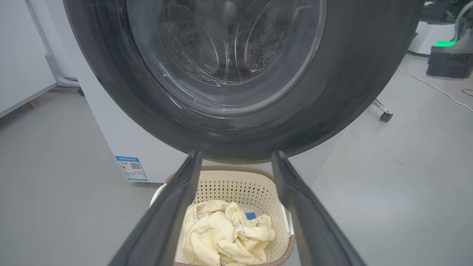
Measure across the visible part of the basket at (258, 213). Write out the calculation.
Real size ~ 26.3 cm
Edges: (208, 166), (293, 246)
Size in the image = sqrt((293 - 208)**2 + (246 - 166)**2) = 117 px
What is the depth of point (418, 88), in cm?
144.2
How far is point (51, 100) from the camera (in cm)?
100.5
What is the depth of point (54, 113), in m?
0.898
